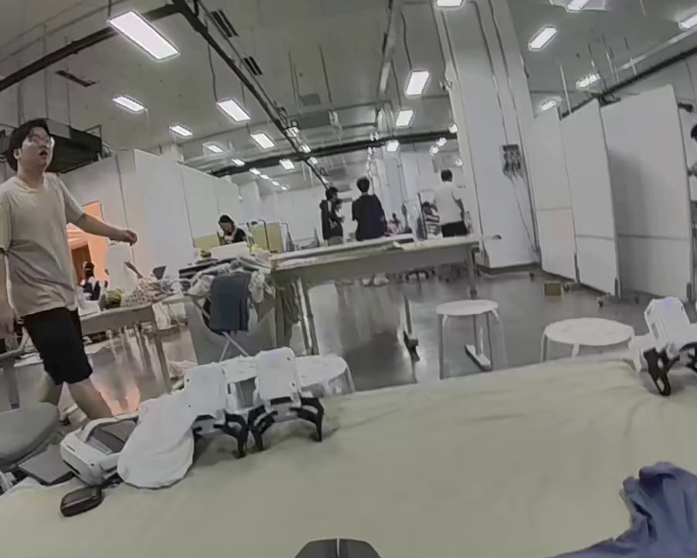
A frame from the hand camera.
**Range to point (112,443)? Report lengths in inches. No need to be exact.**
30 in

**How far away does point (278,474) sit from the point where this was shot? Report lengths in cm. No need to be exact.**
71 cm

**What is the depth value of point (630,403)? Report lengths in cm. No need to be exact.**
73 cm

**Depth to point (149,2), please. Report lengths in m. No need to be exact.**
4.21 m

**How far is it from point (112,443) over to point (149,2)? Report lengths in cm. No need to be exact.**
531 cm

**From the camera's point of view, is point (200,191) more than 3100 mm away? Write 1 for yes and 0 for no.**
1

